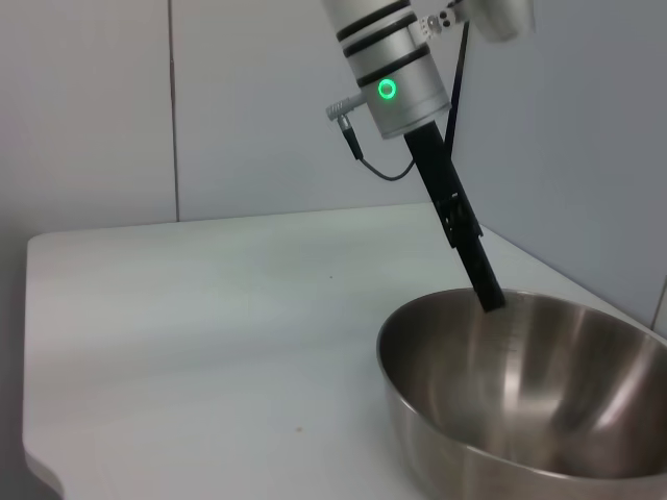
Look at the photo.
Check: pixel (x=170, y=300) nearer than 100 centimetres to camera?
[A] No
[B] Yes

B

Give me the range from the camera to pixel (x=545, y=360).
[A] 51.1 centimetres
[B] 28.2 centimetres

A

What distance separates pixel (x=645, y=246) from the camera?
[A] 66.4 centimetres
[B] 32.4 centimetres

A

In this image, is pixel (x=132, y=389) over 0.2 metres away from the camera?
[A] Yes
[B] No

A

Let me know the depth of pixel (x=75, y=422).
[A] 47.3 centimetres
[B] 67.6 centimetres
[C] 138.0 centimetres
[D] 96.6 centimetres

A

